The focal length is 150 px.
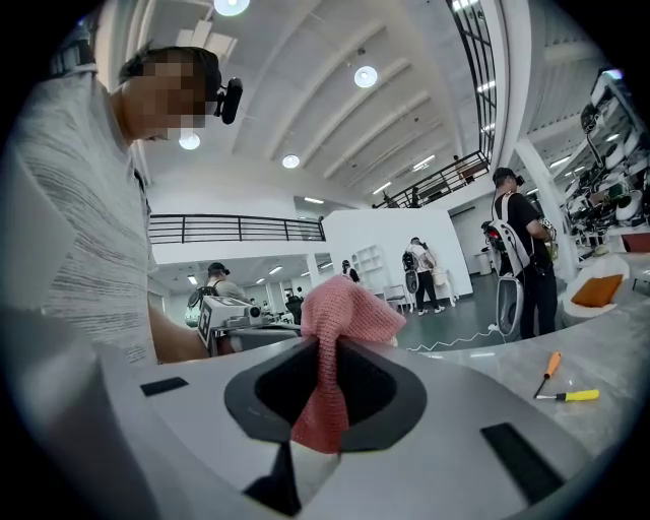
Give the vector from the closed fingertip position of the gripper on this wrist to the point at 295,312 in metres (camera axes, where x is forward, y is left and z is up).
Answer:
(3.527, 0.821, -1.215)

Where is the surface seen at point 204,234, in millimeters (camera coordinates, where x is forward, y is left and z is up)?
(3443, 3338, 727)

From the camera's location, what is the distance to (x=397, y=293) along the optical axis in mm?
3776

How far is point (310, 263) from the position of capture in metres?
5.19

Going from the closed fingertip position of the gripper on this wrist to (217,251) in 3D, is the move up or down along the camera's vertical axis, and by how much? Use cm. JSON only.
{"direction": "up", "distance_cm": 30.3}

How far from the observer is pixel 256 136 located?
403.9cm

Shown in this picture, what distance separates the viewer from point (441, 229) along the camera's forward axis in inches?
121.12

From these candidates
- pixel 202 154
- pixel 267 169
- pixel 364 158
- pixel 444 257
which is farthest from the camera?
pixel 364 158

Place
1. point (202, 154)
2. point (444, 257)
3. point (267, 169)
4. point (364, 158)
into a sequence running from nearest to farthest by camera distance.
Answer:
1. point (444, 257)
2. point (202, 154)
3. point (267, 169)
4. point (364, 158)

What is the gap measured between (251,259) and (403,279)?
13.952 ft

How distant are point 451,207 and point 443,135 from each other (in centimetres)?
419.0

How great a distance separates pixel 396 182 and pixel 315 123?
5.21m

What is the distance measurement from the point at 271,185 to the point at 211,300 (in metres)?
5.99

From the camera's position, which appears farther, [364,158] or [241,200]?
[364,158]

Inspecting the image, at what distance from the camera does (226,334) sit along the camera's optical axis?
0.616 feet

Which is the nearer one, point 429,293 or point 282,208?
point 429,293

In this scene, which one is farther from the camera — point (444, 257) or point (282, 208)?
point (282, 208)

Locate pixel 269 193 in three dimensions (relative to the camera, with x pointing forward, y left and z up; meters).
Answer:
(5.026, 2.107, 2.419)

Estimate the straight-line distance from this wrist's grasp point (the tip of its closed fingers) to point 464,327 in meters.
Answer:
2.68

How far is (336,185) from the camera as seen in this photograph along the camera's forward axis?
7.33 meters

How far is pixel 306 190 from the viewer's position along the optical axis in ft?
20.00

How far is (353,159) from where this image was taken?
6.03 meters

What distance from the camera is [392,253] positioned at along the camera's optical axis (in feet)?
12.90

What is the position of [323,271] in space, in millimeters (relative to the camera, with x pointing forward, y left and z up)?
(7358, 246, -515)

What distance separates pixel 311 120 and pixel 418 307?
6427mm

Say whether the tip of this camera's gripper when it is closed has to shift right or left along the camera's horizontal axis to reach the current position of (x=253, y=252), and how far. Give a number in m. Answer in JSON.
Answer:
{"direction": "left", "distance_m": 2.128}

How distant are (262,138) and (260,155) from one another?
2.489 ft
